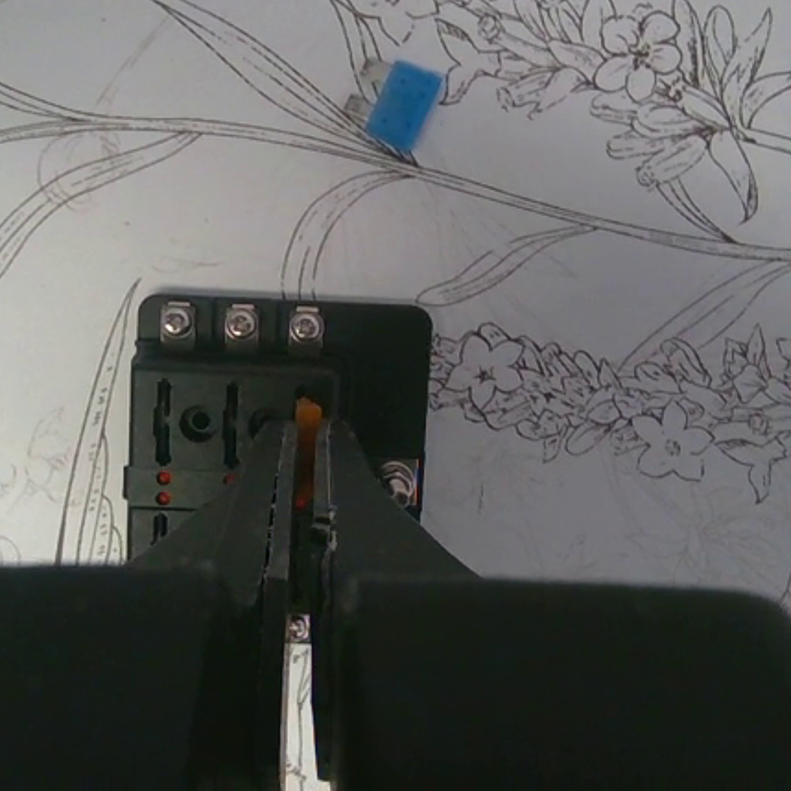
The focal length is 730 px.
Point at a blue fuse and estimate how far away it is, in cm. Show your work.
Pixel: (412, 89)
Edges: (374, 138), (411, 64)
Apparent size = √((411 − 374)² + (138 − 64)²) = 83 px
Real size ≈ 2.0 cm
Distance from the camera = focal length × real size ÷ apparent size = 730 × 2.0 ÷ 83 = 17.6 cm
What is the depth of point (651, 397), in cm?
18.2
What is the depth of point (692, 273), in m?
0.18
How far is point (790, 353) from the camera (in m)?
0.18
